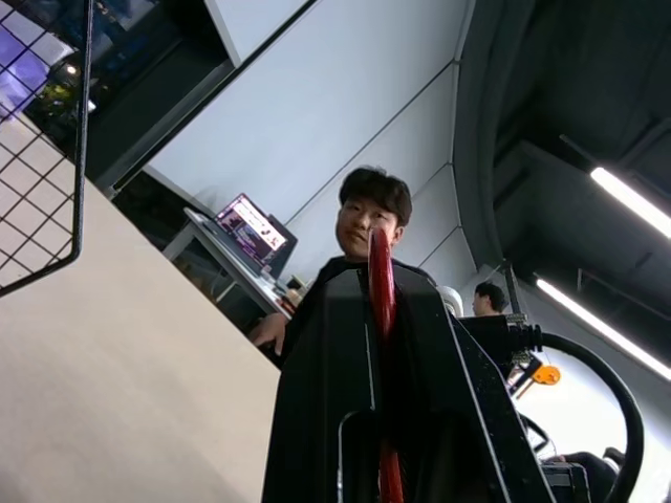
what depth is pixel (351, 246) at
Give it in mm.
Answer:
1100 millimeters
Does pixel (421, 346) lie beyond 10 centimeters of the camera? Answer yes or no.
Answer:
no
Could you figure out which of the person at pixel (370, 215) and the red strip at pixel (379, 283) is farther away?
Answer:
the person
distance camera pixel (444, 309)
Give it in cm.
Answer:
7.1 centimeters
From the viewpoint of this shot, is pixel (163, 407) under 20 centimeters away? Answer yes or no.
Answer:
no
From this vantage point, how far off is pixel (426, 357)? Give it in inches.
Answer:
2.5 inches
